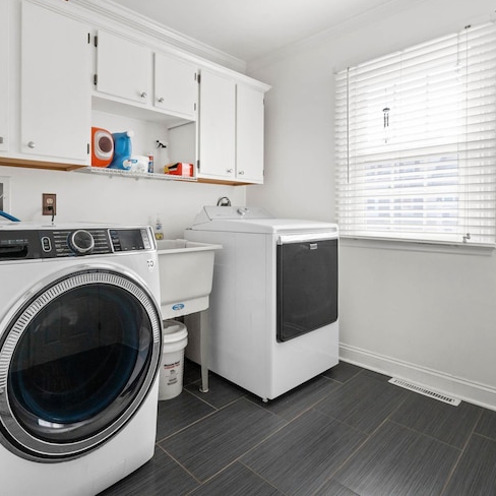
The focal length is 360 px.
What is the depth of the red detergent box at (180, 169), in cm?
250.4
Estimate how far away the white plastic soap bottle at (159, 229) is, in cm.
265.8
